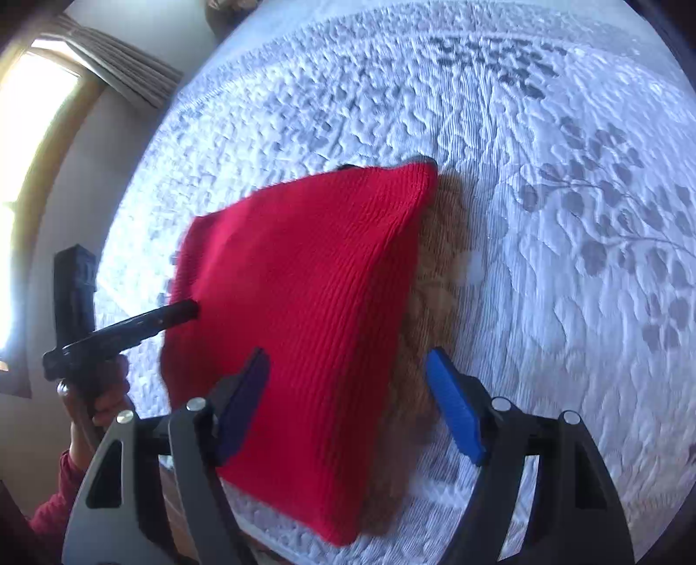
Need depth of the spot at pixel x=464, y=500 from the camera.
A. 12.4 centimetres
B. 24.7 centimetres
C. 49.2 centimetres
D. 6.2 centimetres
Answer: A. 12.4 centimetres
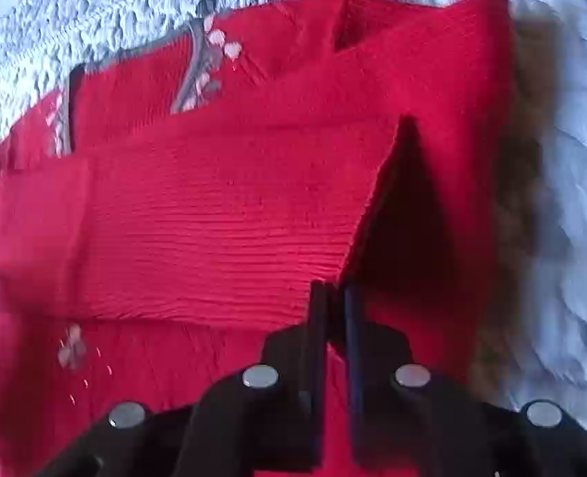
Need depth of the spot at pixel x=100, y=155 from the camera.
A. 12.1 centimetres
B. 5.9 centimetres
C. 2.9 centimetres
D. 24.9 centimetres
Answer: D. 24.9 centimetres
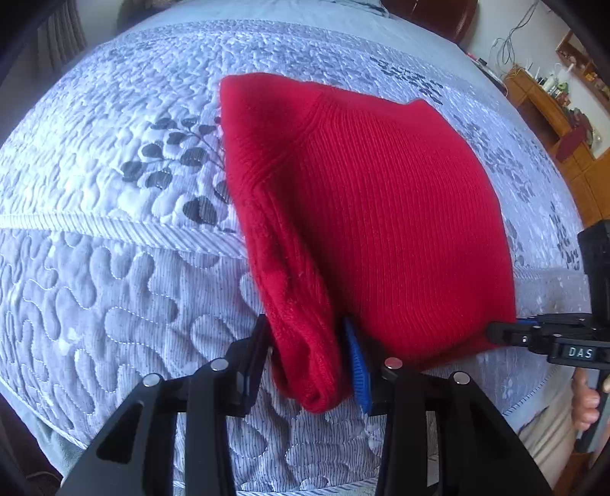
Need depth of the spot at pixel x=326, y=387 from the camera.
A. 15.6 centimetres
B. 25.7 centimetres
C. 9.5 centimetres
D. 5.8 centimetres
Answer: C. 9.5 centimetres
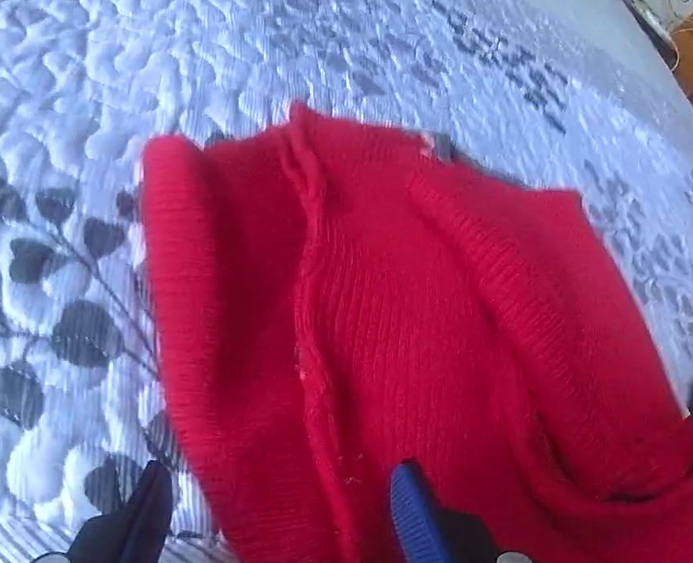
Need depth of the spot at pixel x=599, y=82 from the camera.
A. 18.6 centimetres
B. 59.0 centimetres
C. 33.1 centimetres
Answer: B. 59.0 centimetres
